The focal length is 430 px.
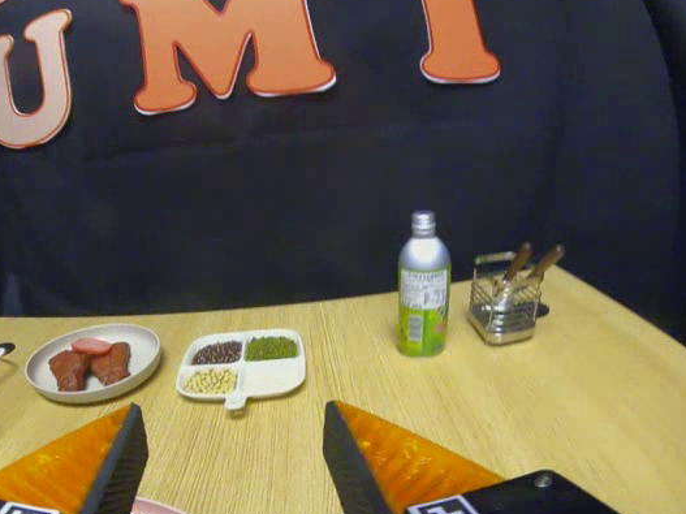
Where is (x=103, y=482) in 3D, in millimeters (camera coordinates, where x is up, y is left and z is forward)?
(-68, 56, 82)

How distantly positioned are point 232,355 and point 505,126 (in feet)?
2.056

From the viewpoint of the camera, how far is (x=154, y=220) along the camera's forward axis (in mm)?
740

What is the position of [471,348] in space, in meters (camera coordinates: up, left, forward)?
(-0.129, -0.166, 0.512)

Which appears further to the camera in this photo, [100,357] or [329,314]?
[329,314]

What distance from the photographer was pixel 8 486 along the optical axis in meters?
0.067

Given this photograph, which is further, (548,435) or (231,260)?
(231,260)

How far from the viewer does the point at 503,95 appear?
0.685 metres

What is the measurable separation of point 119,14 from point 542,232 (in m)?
0.932

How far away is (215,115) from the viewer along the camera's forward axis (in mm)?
674

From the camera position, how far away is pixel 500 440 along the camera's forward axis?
1.143 ft

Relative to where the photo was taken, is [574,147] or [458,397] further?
[574,147]

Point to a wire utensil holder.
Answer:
[507, 299]

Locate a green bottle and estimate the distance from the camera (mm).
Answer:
(423, 286), 466 mm

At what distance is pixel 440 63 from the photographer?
661 millimetres

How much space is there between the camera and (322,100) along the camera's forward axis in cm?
67.2

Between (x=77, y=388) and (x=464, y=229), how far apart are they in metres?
0.681

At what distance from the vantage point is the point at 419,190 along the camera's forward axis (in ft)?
2.408

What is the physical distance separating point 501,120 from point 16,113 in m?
0.968
